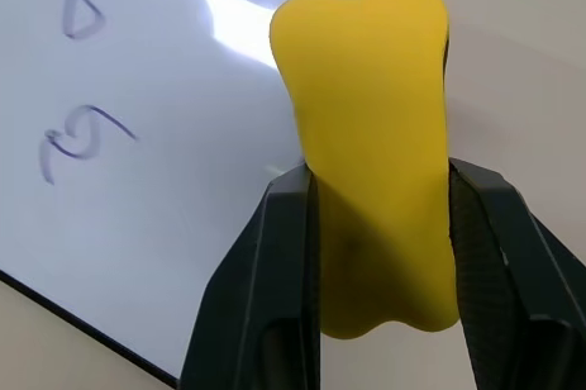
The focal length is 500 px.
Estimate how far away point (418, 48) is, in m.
0.089
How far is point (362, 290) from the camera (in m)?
0.093
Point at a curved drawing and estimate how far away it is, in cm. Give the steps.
Pixel: (52, 142)
Opposite edges: (68, 116), (90, 157)
Apparent span = √((90 - 68)² + (157 - 116)²) = 47 px
True span ≈ 2.4 cm
Depth = focal length × true span / apparent span = 500 × 2.4 / 47 = 25.5 cm
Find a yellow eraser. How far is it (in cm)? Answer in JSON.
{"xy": [358, 56], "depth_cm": 8.9}
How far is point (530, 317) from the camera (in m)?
0.062
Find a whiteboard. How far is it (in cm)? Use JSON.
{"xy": [114, 132], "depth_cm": 24.1}
